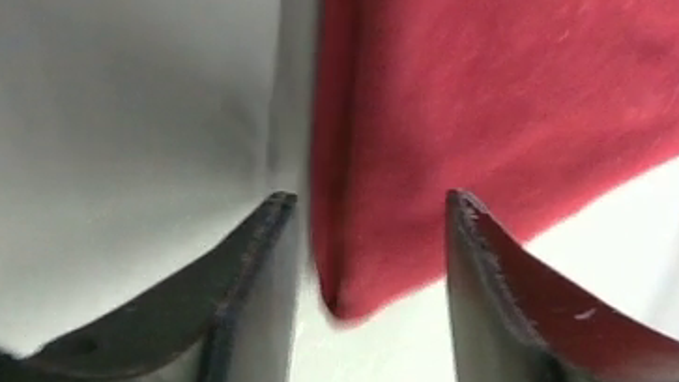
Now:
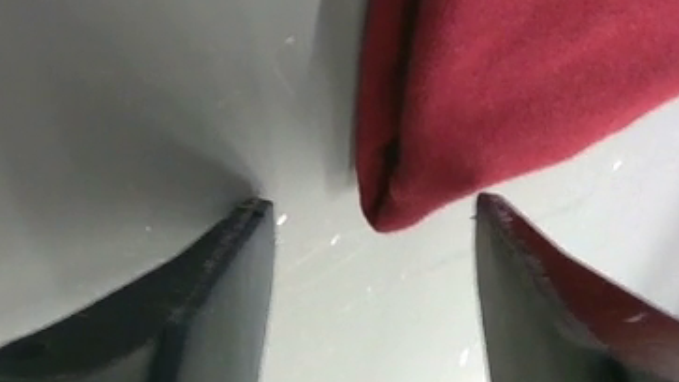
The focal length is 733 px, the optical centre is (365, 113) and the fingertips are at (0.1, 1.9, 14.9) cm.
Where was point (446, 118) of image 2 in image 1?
[386, 224]
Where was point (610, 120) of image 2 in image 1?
[550, 213]
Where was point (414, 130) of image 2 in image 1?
[358, 235]
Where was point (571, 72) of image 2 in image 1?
[503, 174]
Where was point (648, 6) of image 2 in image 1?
[574, 110]
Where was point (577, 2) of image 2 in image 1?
[502, 114]
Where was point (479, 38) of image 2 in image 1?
[409, 156]
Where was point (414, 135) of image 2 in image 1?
[358, 240]
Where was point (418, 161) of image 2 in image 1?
[365, 261]
